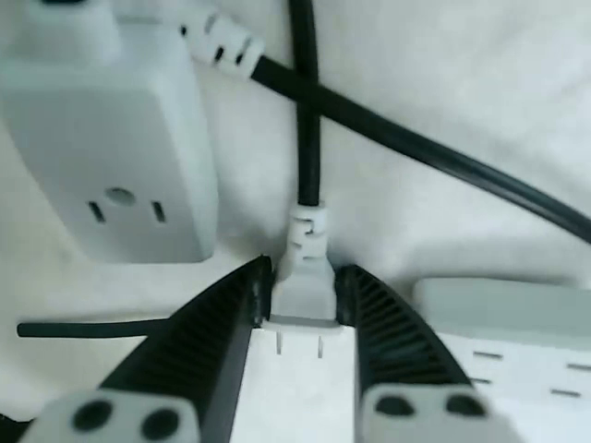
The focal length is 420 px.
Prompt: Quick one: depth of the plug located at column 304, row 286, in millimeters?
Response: 120 millimetres

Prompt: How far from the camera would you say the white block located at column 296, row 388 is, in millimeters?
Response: 165 millimetres

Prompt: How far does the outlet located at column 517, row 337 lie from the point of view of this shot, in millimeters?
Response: 112 millimetres

